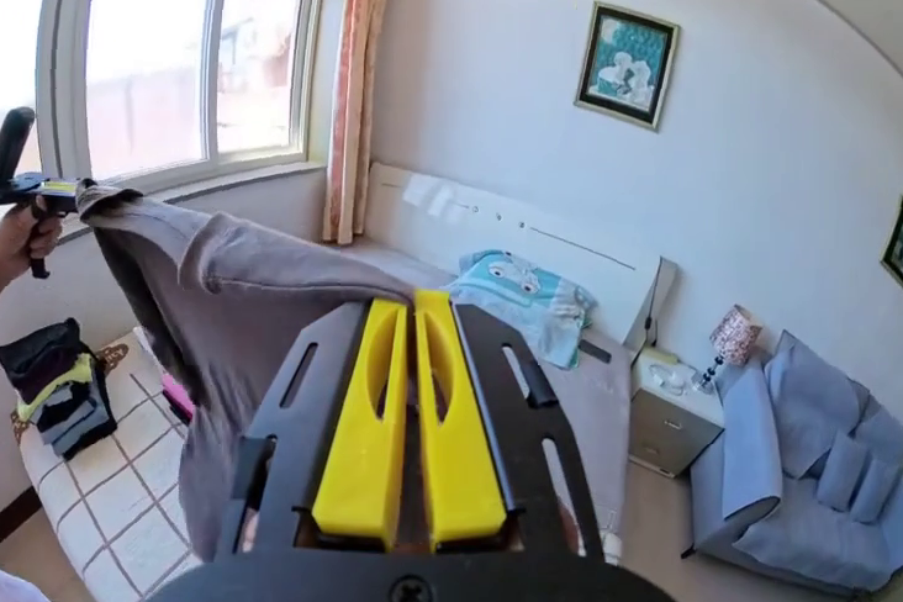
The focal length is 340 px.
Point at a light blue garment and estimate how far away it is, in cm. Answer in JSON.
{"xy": [549, 311], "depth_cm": 184.6}
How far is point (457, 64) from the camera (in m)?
1.801
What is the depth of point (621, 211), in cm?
177.9
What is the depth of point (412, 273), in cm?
218.9
